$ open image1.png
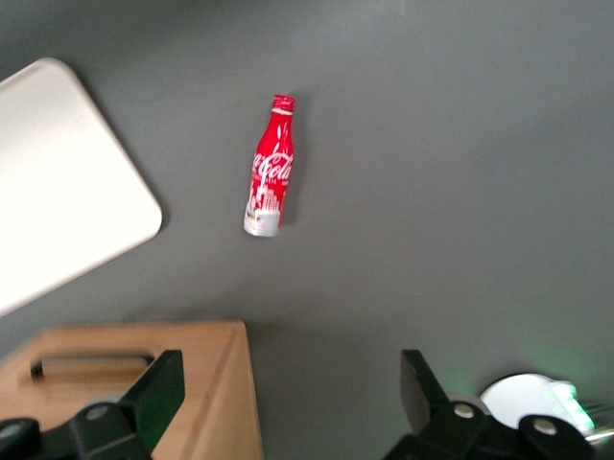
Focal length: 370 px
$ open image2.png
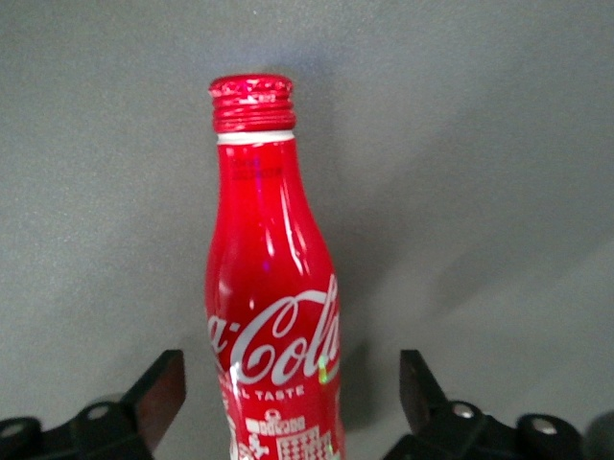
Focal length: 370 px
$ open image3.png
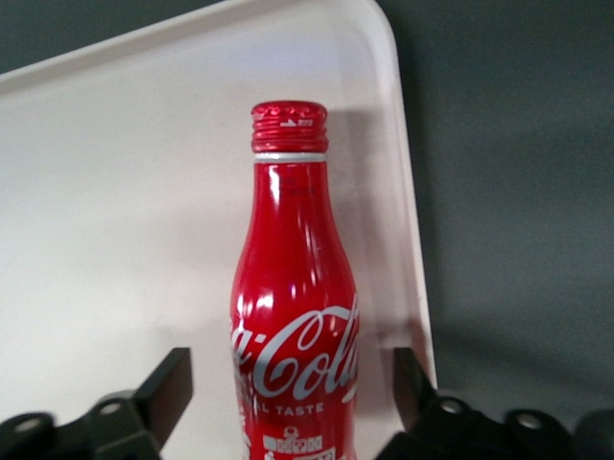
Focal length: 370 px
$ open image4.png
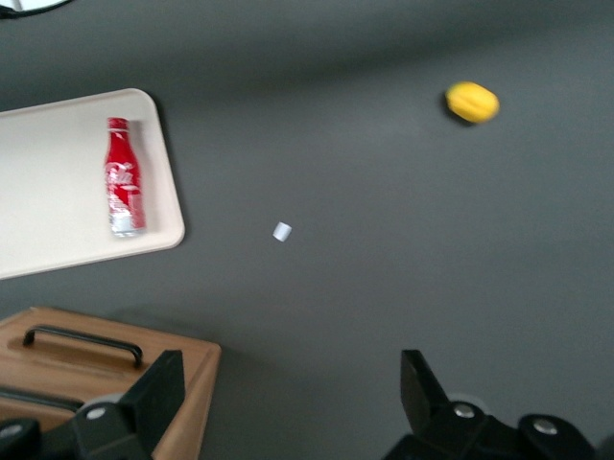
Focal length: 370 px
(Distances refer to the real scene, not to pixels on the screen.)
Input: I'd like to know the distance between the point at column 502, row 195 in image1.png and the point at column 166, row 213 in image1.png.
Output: 49.9 centimeters
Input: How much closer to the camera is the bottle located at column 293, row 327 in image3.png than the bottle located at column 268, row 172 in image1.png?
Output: 33.7 centimeters
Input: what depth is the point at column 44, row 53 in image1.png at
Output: 47.8 centimeters
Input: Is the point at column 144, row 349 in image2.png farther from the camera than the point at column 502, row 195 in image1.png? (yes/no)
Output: No
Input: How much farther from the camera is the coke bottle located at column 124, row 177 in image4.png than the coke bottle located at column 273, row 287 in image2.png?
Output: 47.5 centimeters
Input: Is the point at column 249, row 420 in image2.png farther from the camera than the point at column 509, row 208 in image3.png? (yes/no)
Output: No
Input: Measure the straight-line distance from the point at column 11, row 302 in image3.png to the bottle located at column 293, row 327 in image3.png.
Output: 22.8 centimeters
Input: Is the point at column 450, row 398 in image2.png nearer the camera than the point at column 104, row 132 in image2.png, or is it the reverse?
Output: The point at column 104, row 132 in image2.png
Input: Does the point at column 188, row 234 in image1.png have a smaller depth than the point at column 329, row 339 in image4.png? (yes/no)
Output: Yes
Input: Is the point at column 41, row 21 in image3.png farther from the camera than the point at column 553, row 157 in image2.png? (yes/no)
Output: Yes
